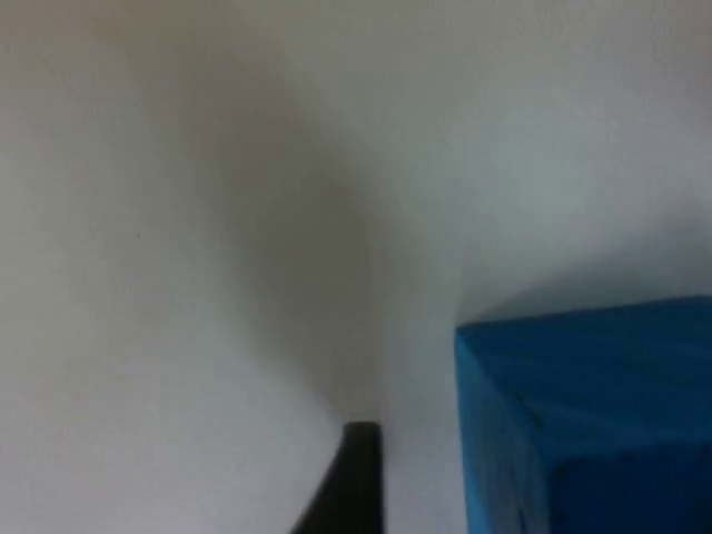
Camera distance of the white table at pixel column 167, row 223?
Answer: Roughly 120 millimetres.
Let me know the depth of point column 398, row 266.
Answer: Roughly 124 millimetres.
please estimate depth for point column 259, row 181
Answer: Roughly 120 millimetres.
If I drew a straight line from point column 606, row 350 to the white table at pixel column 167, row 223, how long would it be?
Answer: Roughly 77 millimetres.
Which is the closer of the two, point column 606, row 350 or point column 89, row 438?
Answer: Point column 606, row 350.
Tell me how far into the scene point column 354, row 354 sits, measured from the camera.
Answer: Roughly 127 millimetres.
